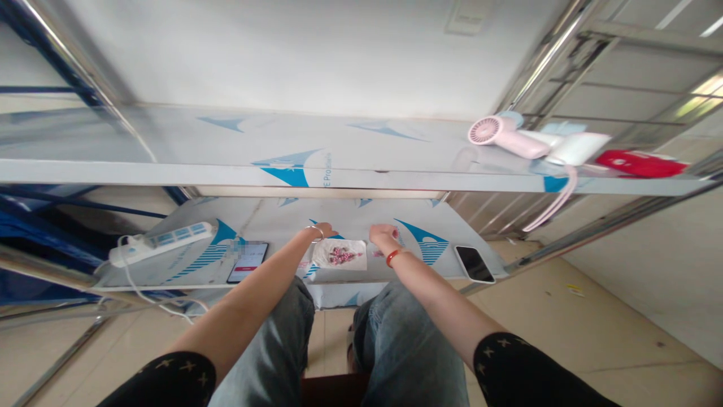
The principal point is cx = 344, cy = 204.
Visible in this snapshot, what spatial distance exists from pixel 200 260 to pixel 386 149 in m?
0.650

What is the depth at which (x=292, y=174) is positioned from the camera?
20.5cm

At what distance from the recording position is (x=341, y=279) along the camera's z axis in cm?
51.8

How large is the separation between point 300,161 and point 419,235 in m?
0.611

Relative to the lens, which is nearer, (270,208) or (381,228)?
(381,228)

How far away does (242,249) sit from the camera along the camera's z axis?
1.876 ft

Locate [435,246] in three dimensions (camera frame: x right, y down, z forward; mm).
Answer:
(320, 196, 637)

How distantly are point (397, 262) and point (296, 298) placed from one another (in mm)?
201

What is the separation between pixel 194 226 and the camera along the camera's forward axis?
0.619 meters

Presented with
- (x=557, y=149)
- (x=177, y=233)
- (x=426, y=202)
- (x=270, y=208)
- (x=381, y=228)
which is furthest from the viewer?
(x=426, y=202)

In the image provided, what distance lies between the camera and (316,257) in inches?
22.52

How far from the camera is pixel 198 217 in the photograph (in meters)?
0.690

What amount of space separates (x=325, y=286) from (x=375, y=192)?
0.678 m

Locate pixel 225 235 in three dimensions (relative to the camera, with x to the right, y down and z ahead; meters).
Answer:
(-0.413, 0.140, 0.624)

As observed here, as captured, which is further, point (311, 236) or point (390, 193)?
point (390, 193)

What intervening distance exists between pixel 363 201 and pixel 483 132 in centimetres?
57.3

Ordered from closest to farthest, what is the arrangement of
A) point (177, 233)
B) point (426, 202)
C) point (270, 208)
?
point (177, 233) → point (270, 208) → point (426, 202)

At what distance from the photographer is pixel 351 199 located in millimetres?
858

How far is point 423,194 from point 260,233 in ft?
2.543

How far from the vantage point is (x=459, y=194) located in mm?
920

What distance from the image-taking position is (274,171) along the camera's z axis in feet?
0.655

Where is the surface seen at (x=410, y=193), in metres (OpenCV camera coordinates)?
(0.338, -0.077, 0.933)

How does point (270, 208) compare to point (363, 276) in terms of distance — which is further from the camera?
point (270, 208)
